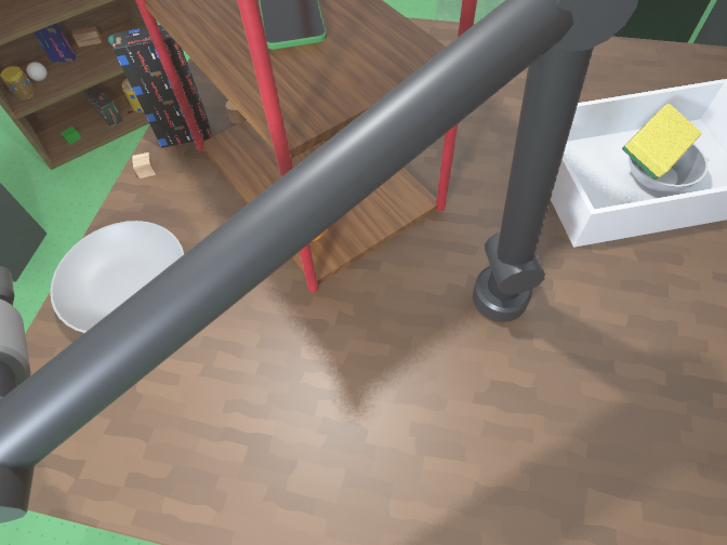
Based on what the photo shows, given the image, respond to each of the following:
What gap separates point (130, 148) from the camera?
2189 mm

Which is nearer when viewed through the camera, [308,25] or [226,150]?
[308,25]

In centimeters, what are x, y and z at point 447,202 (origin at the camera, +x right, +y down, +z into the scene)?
(12.6, -10.5, 79.7)

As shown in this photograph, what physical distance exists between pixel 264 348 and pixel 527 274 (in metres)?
0.338

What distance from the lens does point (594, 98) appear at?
35.60 inches

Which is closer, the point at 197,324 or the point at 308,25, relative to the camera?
the point at 197,324

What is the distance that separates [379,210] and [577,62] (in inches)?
17.09

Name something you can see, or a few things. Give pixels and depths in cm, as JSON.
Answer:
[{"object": "cube", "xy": [144, 164], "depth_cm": 82.5}, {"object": "box", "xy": [159, 87], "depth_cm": 78.5}, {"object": "bowl", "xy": [109, 270], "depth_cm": 74.9}, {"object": "sponge", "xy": [662, 141], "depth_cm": 74.7}]

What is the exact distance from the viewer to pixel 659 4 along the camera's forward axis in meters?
2.034

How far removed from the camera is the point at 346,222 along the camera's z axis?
771 mm

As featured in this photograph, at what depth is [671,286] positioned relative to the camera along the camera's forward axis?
2.330ft

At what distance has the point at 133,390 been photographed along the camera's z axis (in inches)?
25.89

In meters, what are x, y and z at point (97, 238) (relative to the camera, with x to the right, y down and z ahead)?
(-0.380, -0.049, 0.752)

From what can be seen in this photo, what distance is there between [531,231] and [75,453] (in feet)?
1.891

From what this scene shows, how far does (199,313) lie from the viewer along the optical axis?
30.0 cm

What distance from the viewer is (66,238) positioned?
1955mm

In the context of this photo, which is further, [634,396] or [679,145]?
[679,145]

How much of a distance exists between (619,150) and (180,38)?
2.164 feet
